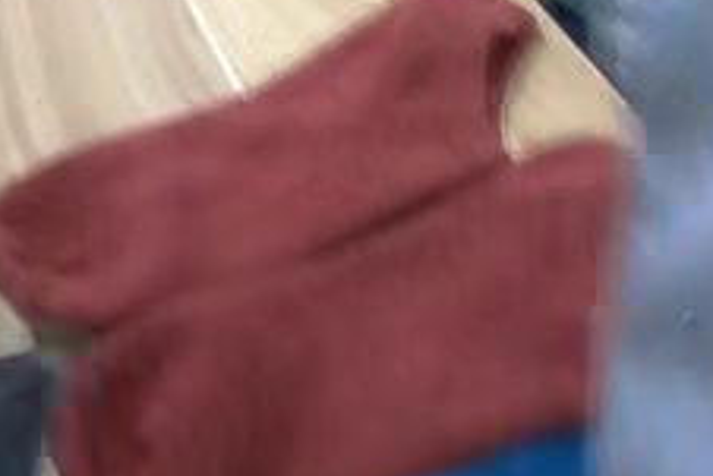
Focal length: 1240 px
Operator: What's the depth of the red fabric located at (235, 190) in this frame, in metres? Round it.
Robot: 0.40 m
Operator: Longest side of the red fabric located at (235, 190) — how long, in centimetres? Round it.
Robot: 19 cm
